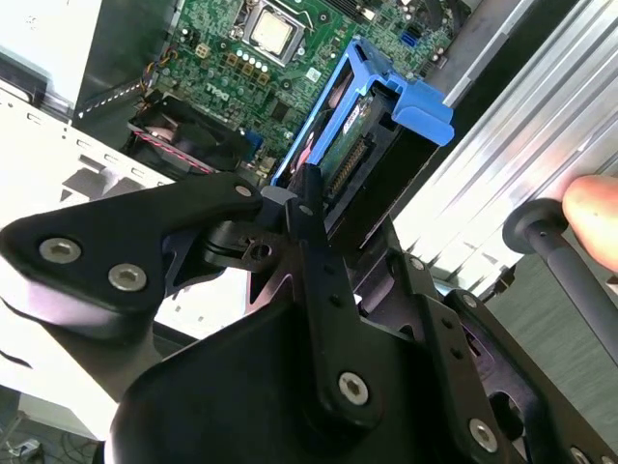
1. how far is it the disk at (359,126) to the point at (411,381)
Approximately 3.4 inches.
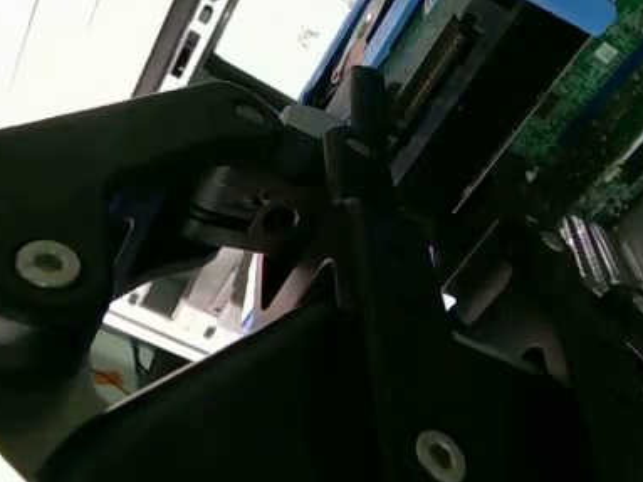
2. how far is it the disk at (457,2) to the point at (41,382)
Approximately 4.0 inches.
